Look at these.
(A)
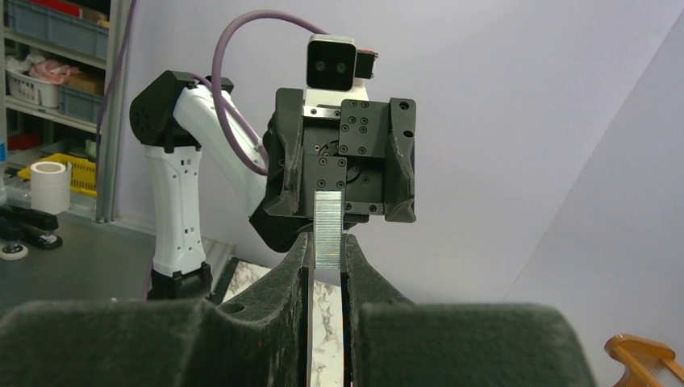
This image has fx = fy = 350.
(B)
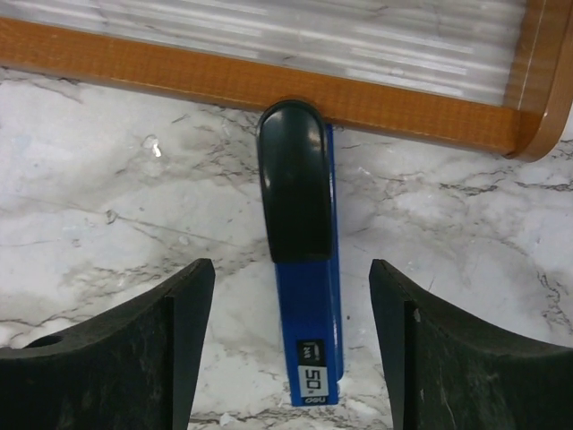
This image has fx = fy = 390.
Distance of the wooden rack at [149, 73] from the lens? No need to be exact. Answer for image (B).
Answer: 18 centimetres
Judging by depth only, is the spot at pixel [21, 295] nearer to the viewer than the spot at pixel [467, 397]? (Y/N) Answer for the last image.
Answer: N
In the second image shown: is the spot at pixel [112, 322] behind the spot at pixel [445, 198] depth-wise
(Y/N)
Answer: N
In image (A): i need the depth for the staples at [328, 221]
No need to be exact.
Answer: 14 centimetres
